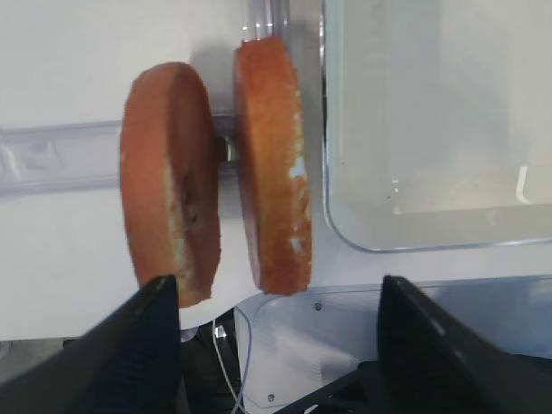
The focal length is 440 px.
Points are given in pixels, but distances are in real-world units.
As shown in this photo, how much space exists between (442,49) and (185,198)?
5.73 inches

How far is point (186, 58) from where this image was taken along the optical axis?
21.4cm

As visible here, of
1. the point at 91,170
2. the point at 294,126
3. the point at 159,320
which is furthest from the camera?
the point at 91,170

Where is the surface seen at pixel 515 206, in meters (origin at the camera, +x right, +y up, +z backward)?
(0.130, 0.000, -0.243)

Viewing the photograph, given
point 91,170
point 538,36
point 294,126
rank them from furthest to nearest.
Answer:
1. point 91,170
2. point 538,36
3. point 294,126

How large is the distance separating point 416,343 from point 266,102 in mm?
80

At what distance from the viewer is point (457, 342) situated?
8.4 centimetres

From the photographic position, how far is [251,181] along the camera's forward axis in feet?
0.48

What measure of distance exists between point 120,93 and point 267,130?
0.12 metres

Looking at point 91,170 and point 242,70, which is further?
point 91,170

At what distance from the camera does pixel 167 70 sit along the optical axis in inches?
6.16

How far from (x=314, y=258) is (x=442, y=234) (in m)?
0.07

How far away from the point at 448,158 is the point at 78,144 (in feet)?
0.63

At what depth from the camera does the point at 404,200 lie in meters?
0.24

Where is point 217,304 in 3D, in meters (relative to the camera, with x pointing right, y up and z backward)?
(-0.036, -0.059, -0.274)

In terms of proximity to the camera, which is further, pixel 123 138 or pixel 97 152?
pixel 97 152

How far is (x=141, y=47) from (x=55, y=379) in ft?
0.58

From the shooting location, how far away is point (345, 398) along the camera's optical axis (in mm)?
445

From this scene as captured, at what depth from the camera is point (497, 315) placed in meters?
0.54

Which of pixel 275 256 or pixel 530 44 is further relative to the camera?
pixel 530 44

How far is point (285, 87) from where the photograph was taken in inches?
5.36

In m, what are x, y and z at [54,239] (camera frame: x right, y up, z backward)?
(-0.124, -0.018, -0.251)

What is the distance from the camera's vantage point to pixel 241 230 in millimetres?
253
